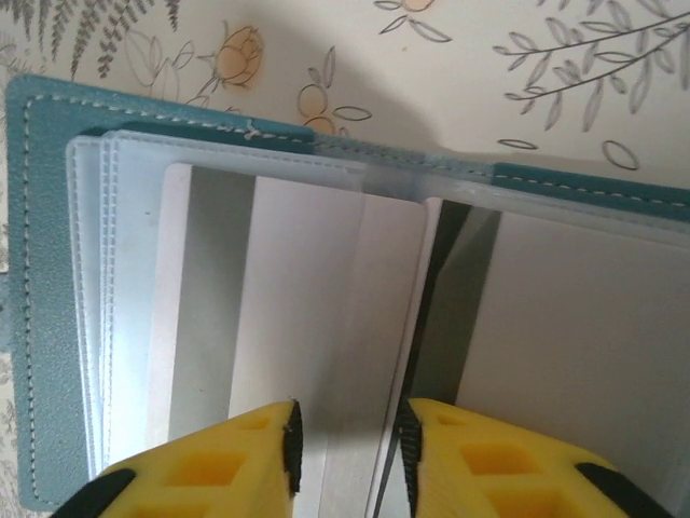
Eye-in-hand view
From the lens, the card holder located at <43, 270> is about 3.6 in away.
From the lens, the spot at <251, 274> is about 3.5 in away.
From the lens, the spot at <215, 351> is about 3.7 in away.
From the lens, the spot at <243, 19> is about 4.9 in away.
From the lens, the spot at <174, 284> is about 3.5 in away.
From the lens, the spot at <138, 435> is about 3.9 in away.
